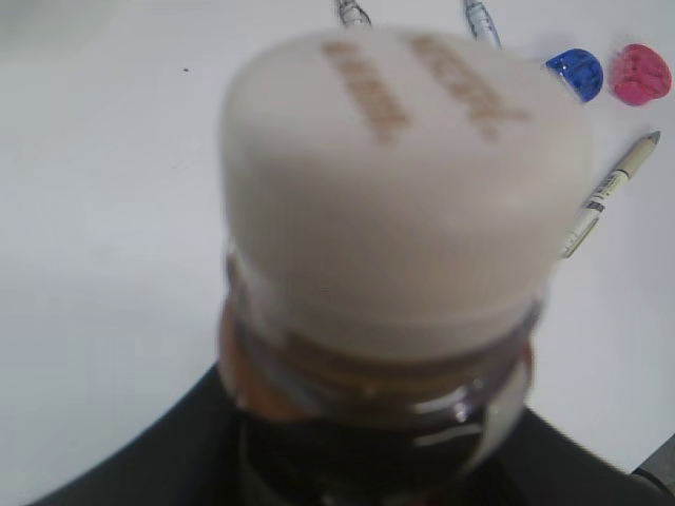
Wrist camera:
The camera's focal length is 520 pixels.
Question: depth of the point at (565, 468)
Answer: 6.9 cm

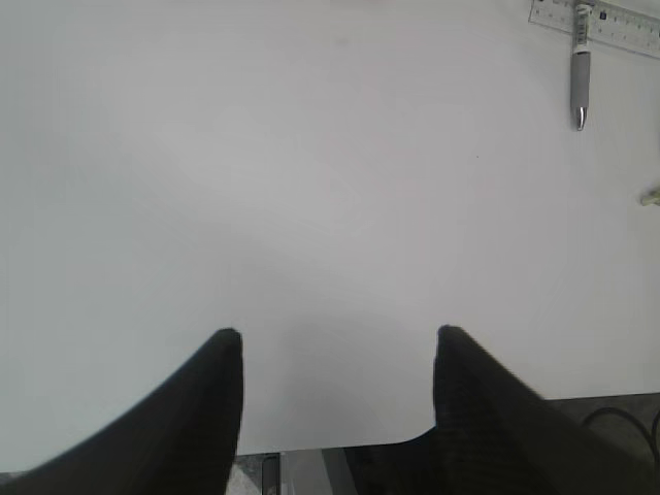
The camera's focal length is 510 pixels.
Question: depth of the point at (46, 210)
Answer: 33.1 cm

